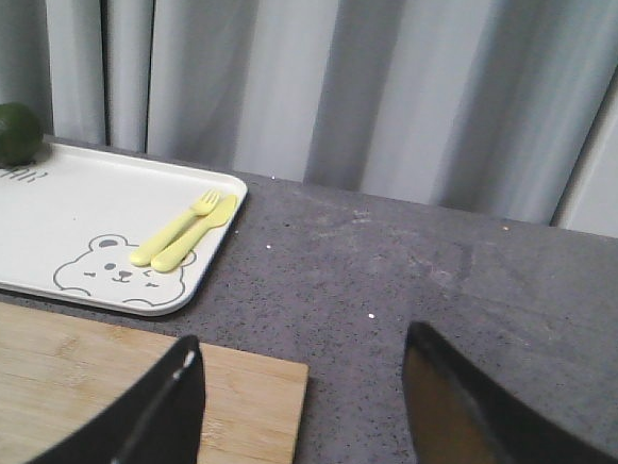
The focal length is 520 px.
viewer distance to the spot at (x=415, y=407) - 11 centimetres
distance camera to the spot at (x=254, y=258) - 53 centimetres
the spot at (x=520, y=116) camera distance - 65 centimetres
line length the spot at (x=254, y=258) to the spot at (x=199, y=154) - 28 centimetres
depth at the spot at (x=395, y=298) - 51 centimetres
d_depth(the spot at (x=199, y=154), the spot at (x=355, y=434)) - 39 centimetres
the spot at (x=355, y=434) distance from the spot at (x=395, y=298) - 17 centimetres
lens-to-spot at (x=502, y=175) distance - 69 centimetres
